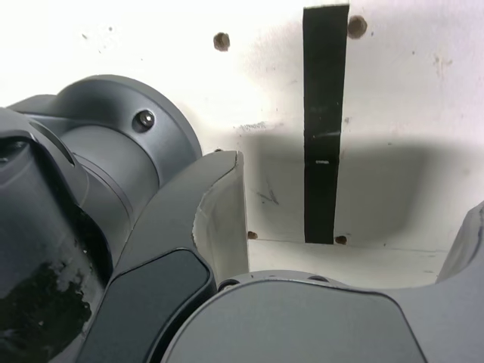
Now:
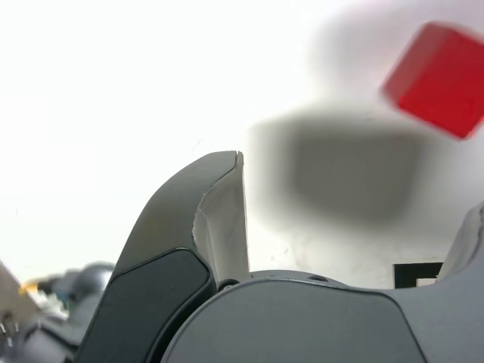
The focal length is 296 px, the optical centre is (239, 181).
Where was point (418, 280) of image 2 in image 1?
out of view
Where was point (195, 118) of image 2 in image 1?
out of view
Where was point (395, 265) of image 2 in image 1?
out of view
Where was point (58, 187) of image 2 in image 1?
out of view
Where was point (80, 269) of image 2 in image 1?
[60, 93]
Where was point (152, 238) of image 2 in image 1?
on the gripper
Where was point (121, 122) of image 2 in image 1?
out of view
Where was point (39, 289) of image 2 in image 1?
out of view
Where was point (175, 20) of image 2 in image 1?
out of view
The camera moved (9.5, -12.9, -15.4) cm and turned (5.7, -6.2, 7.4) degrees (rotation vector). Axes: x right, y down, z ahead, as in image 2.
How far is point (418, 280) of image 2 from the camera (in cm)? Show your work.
Same point in image 1: out of view, so can't triangulate
Depth by eye ~ 25.0 cm
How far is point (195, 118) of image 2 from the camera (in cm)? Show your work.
Same point in image 1: out of view, so can't triangulate
Depth by eye ~ 21.8 cm
